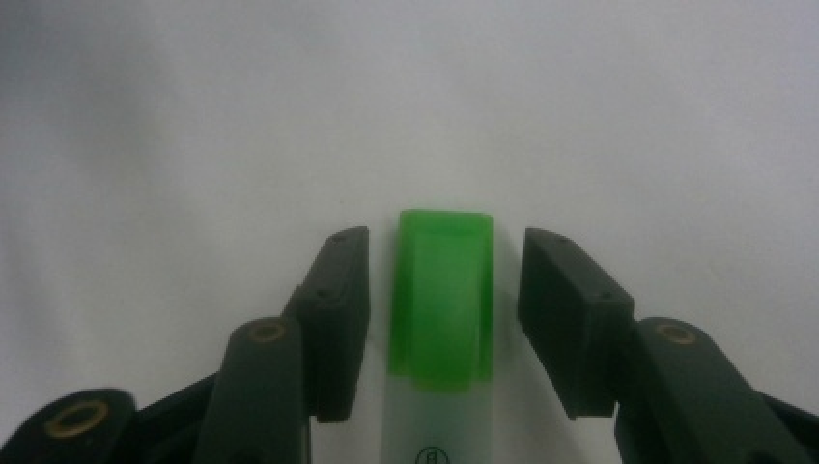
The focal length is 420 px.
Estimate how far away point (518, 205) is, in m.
0.12
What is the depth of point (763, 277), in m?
0.12
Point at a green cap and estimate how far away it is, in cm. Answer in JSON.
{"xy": [441, 296], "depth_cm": 9.9}
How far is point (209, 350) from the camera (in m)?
0.11
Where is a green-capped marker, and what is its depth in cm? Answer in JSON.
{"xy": [439, 391], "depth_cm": 9.9}
